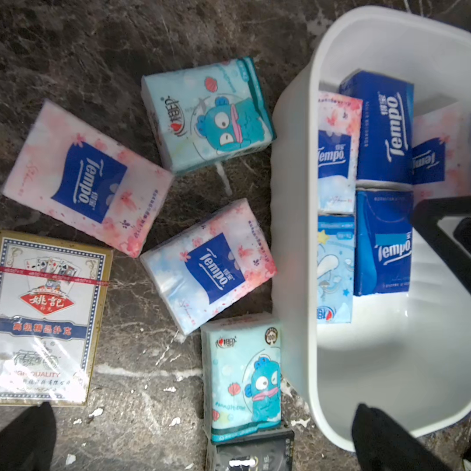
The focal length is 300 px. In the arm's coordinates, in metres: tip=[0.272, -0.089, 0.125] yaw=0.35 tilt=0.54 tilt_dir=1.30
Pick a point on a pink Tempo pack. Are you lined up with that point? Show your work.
Pink Tempo pack: at (79, 177)
Spot straight below the gripper: (155, 328)
Gap right in the picture ≈ -0.044 m
Gap up in the picture ≈ 0.086 m
Picture right, in the arm's axes = (cos(yaw), sin(yaw)) = (cos(0.35), sin(0.35)) = (0.939, 0.343)
Picture up, in the arm's axes = (-sin(yaw), cos(yaw)) = (-0.343, 0.939)
Move = gap right · picture right + gap up · picture up = -0.044 · (0.939, 0.343) + 0.086 · (-0.343, 0.939) = (-0.071, 0.066) m
Target = tip + move = (0.272, -0.089) + (-0.071, 0.066) = (0.201, -0.023) m
Length of the move = √((-0.071)² + 0.066²) = 0.097 m
Lined up (within 0.02 m)? 0.097 ≥ 0.02, so no
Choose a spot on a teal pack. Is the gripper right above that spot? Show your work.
Teal pack: at (239, 341)
Spot straight below the gripper: (155, 328)
Gap right in the picture ≈ 0.048 m
Gap up in the picture ≈ -0.005 m
Picture right, in the arm's axes = (cos(yaw), sin(yaw)) = (cos(0.35), sin(0.35)) = (0.939, 0.343)
Picture up, in the arm's axes = (-sin(yaw), cos(yaw)) = (-0.343, 0.939)
Move = gap right · picture right + gap up · picture up = 0.048 · (0.939, 0.343) + (-0.005) · (-0.343, 0.939) = (0.047, 0.012) m
Target = tip + move = (0.272, -0.089) + (0.047, 0.012) = (0.319, -0.077) m
Length of the move = √(0.047² + 0.012²) = 0.049 m
Lined up (within 0.02 m)? 0.049 ≥ 0.02, so no
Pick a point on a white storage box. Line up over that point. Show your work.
White storage box: at (408, 361)
Spot straight below the gripper: (155, 328)
Gap right in the picture ≈ 0.208 m
Gap up in the picture ≈ -0.040 m
Picture right, in the arm's axes = (cos(yaw), sin(yaw)) = (cos(0.35), sin(0.35)) = (0.939, 0.343)
Picture up, in the arm's axes = (-sin(yaw), cos(yaw)) = (-0.343, 0.939)
Move = gap right · picture right + gap up · picture up = 0.208 · (0.939, 0.343) + (-0.040) · (-0.343, 0.939) = (0.209, 0.034) m
Target = tip + move = (0.272, -0.089) + (0.209, 0.034) = (0.481, -0.055) m
Length of the move = √(0.209² + 0.034²) = 0.212 m
Lined up before the move (within 0.02 m)? 0.212 ≥ 0.02, so no
